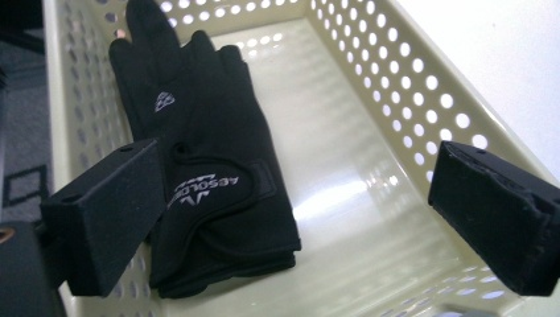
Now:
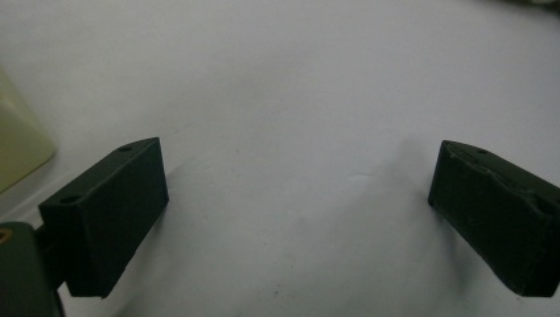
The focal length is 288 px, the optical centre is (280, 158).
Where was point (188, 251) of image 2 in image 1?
out of view
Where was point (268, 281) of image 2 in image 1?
out of view
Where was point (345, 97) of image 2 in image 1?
out of view
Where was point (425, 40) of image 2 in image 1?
out of view
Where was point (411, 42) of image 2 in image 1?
out of view
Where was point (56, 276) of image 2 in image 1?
on the gripper
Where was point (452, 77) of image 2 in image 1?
out of view
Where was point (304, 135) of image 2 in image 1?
out of view
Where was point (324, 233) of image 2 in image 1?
out of view
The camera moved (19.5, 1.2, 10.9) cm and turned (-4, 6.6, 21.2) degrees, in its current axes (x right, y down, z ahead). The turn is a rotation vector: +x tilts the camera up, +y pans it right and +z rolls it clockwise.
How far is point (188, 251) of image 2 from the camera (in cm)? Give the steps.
Same point in image 1: out of view, so can't triangulate
Estimated depth ≈ 9.1 cm
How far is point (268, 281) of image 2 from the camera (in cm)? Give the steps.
Same point in image 1: out of view, so can't triangulate
Estimated depth ≈ 8.8 cm
